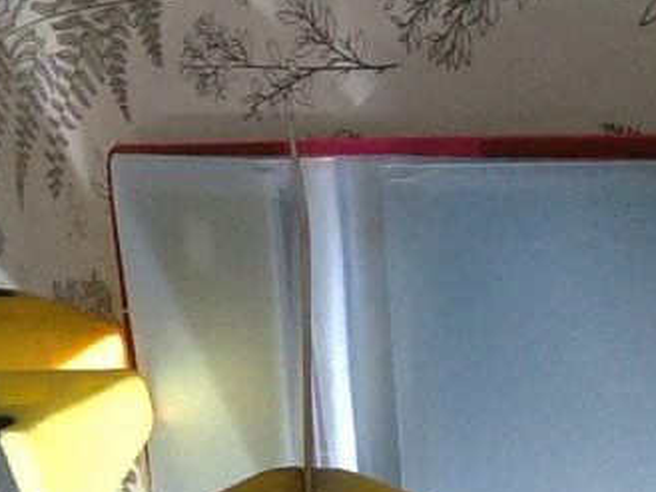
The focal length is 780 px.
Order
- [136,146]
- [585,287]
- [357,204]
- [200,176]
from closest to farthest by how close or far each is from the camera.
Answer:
[585,287] → [357,204] → [200,176] → [136,146]

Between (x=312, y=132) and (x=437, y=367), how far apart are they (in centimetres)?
5.1

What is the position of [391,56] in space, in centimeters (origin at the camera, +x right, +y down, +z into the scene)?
(1.1, -3.2, 13.2)

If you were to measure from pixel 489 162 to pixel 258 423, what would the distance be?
0.238 ft

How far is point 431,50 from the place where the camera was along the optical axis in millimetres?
126

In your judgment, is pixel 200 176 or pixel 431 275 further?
pixel 200 176

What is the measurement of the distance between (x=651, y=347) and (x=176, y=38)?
0.118m

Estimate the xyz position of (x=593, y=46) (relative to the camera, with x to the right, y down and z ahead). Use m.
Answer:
(0.037, -0.028, 0.108)

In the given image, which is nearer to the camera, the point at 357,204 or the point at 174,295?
the point at 357,204

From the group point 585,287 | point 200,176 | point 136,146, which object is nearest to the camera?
point 585,287

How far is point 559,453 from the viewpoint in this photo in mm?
111

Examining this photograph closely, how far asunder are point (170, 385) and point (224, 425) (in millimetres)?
18

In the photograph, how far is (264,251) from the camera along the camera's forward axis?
0.143 metres

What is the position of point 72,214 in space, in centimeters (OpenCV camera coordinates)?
(-7.1, -0.9, 21.4)

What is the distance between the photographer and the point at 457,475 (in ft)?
0.405

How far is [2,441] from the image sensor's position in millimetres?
142

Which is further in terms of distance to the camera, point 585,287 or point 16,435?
point 16,435

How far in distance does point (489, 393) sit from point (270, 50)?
0.078m

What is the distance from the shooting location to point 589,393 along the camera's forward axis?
107 mm

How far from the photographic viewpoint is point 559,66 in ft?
0.368

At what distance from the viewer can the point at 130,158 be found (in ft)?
0.543

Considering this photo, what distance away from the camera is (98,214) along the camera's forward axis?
204 millimetres

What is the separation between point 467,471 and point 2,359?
12.1 cm
